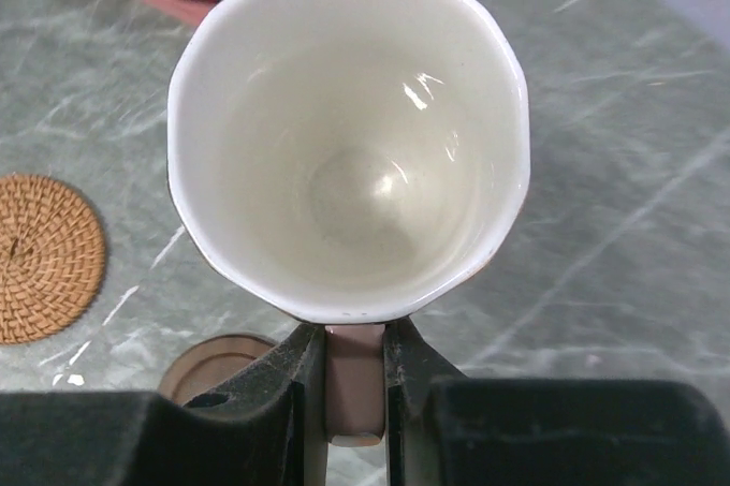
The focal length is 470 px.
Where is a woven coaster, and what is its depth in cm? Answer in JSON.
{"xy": [15, 246], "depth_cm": 26.9}
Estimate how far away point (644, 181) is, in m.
0.32
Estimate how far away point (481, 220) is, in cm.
11.0
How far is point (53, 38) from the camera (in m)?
0.29
